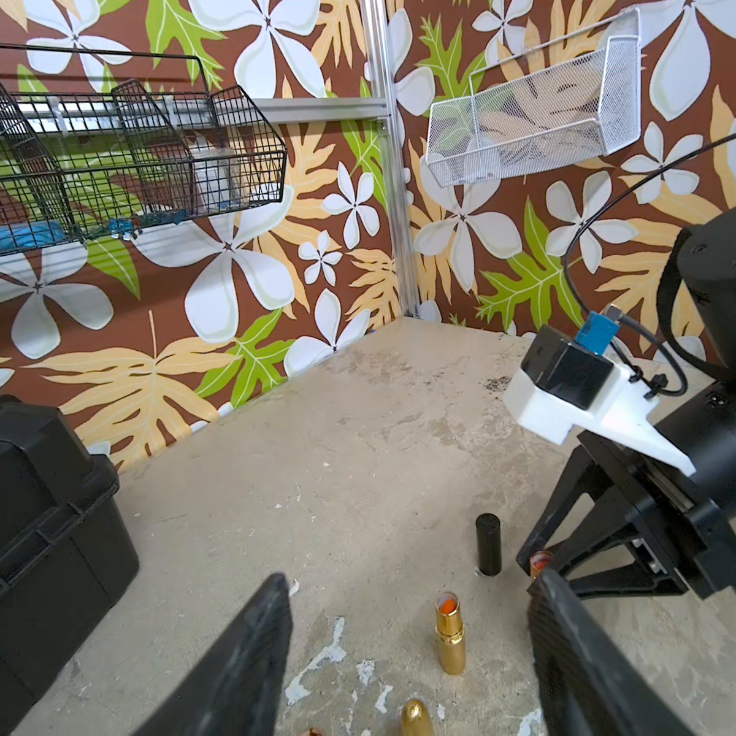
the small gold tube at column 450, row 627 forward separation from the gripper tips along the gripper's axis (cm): 10.3
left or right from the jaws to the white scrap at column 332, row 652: left
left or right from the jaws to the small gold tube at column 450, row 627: right
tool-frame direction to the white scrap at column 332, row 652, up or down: down
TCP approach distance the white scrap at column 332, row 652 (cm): 12.0
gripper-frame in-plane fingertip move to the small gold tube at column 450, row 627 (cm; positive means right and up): [2.2, -17.5]
